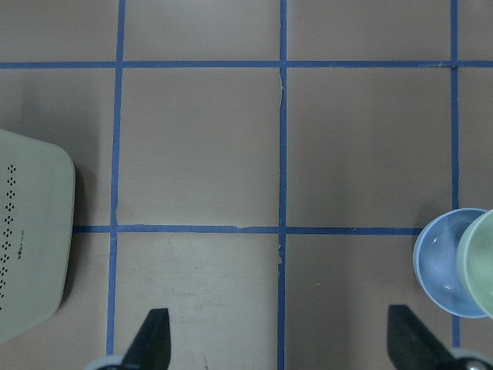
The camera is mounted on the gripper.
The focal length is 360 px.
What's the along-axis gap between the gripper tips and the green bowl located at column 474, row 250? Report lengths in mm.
Estimated 286 mm.
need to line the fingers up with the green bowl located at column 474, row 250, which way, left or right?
Easy: right.
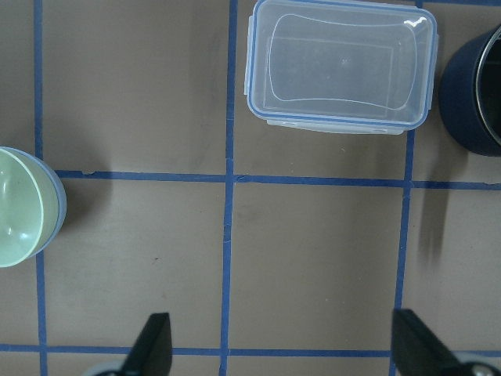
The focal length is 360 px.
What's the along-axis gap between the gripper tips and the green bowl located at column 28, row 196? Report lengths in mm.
Estimated 300 mm.
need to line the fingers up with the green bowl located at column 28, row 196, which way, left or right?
Easy: left.
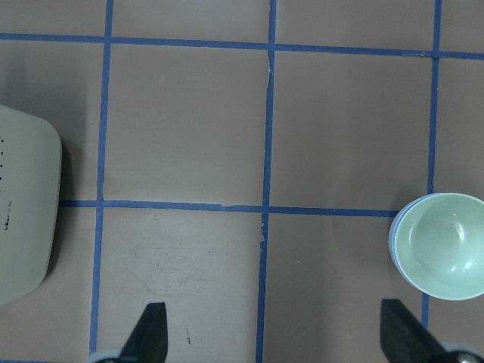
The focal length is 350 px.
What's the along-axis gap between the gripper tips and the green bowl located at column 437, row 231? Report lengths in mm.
Estimated 342 mm.
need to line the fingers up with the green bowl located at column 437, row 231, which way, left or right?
Easy: right.
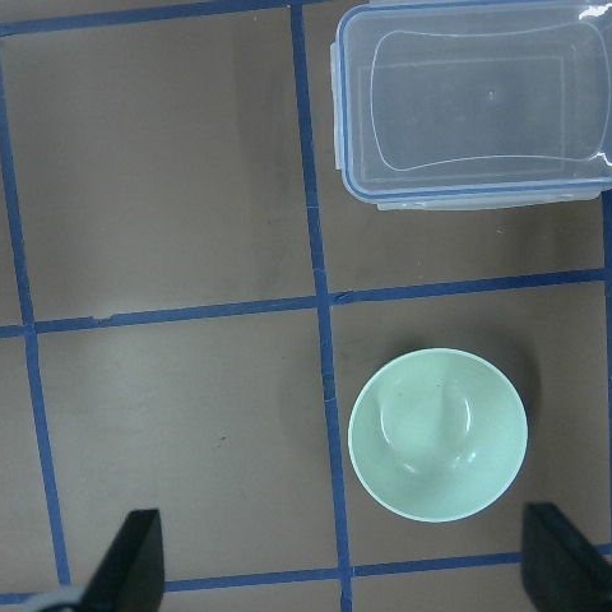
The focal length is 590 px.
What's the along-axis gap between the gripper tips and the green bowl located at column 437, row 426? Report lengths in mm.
Estimated 332 mm.
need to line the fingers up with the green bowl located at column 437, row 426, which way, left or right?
Easy: right.
